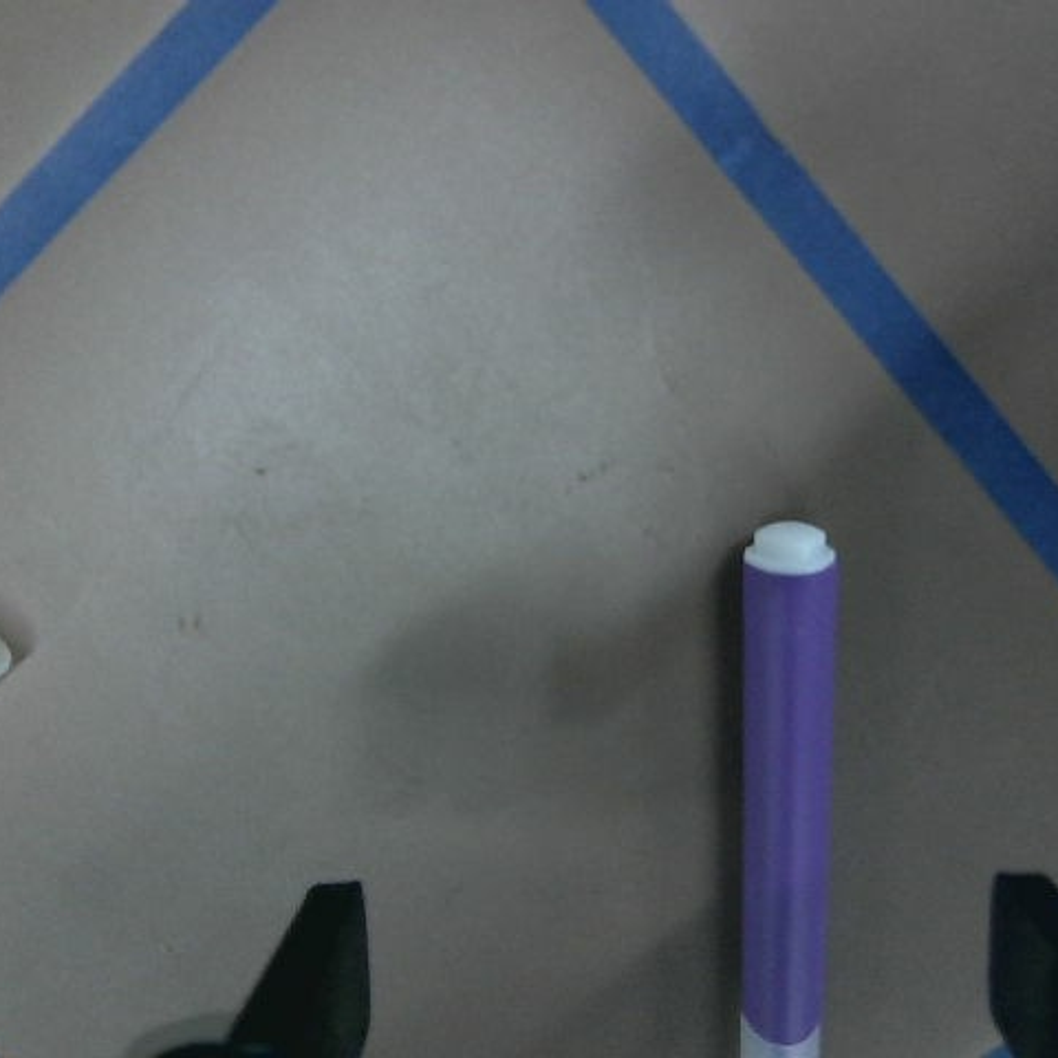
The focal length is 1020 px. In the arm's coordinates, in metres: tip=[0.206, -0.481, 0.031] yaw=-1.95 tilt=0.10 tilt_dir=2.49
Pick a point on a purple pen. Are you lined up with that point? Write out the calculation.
Purple pen: at (790, 563)
Spot straight below the gripper: (663, 790)
Gap right in the picture: about 0.021 m
Gap up in the picture: about 0.048 m
Picture right, in the arm's axes = (cos(yaw), sin(yaw)) = (cos(-1.95), sin(-1.95)) = (-0.370, -0.929)
Picture up, in the arm's axes = (-sin(yaw), cos(yaw)) = (0.929, -0.370)
Move = gap right * picture right + gap up * picture up = 0.021 * (-0.370, -0.929) + 0.048 * (0.929, -0.370) = (0.037, -0.037) m
Target = tip + move = (0.206, -0.481) + (0.037, -0.037) = (0.243, -0.518) m
Length of the move = sqrt(0.037^2 + (-0.037)^2) = 0.052 m
Lined up (within 0.02 m)? 0.052 >= 0.02, so no
